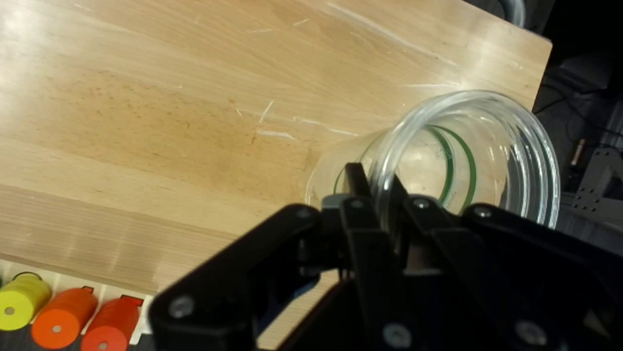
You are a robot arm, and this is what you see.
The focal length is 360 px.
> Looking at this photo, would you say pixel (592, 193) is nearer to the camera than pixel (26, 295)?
Nope.
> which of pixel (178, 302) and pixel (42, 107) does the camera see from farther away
Pixel (42, 107).
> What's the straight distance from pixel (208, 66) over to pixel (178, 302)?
32.2 cm.
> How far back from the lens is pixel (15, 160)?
33.0 cm.
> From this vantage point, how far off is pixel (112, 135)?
34.8 cm.
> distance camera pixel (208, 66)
36.2 cm.
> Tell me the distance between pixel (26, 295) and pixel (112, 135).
15.6 cm.
